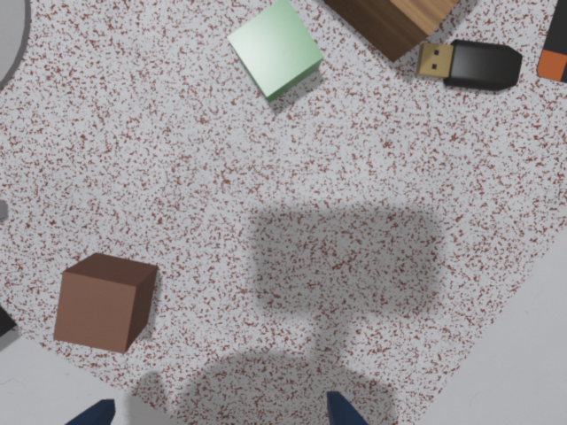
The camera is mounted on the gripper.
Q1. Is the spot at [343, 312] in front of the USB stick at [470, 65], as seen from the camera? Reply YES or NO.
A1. NO.

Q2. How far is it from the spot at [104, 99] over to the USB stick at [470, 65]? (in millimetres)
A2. 148

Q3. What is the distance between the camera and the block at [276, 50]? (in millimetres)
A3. 146

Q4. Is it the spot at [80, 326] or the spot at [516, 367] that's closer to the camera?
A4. spot at [80, 326]

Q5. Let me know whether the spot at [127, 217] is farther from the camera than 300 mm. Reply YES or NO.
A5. NO.

